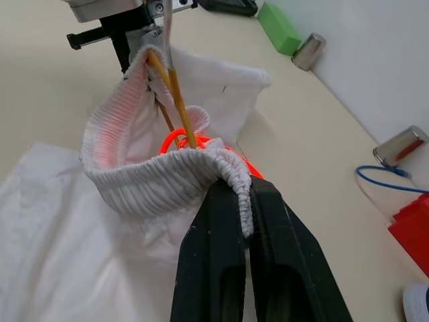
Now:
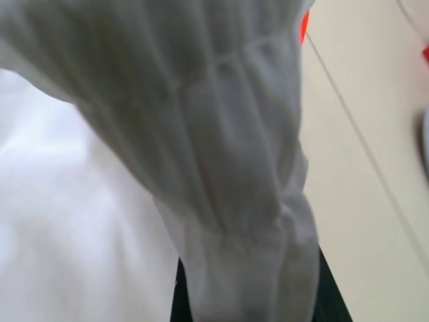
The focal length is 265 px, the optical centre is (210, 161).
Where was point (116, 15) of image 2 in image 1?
out of view
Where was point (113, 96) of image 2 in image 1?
out of view
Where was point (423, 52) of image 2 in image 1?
[389, 229]
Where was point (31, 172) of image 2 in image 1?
out of view
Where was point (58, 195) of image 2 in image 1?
out of view
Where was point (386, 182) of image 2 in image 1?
out of view
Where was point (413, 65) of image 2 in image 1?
[383, 244]
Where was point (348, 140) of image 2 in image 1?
out of view
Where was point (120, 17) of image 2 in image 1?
out of view
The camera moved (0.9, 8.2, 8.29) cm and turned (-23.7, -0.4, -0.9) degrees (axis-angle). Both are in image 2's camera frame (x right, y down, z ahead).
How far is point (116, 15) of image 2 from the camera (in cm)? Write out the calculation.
In image 1: out of view, so can't triangulate
Depth by eye ≈ 7.5 cm
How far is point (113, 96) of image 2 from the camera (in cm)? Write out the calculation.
In image 1: out of view, so can't triangulate
Depth by eye ≈ 8.1 cm
